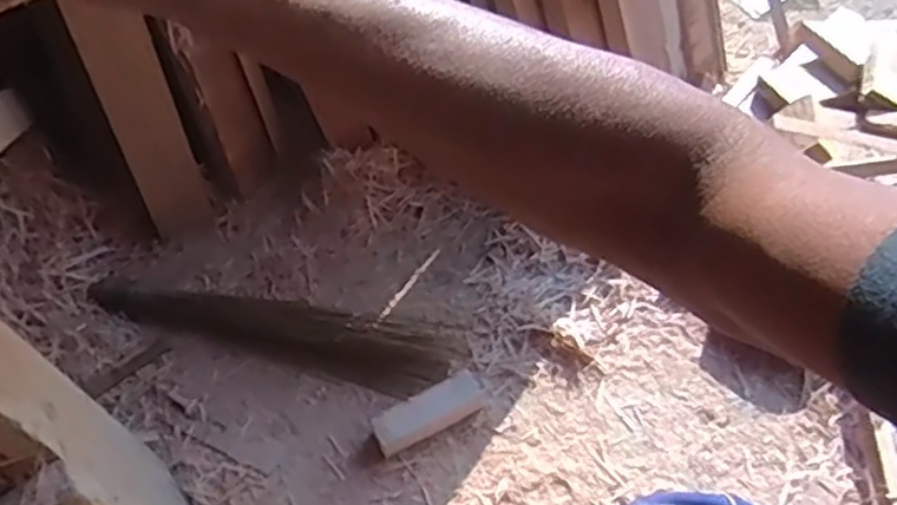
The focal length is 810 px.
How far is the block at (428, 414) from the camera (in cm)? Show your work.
Opposite edges: (376, 439), (481, 385)
Actual span ≈ 12.3 cm
Span in the image = √((481 - 376)² + (439 - 385)²) = 118 px
Depth = focal length × actual span / span in the image = 810 × 12.3 / 118 = 84.4 cm
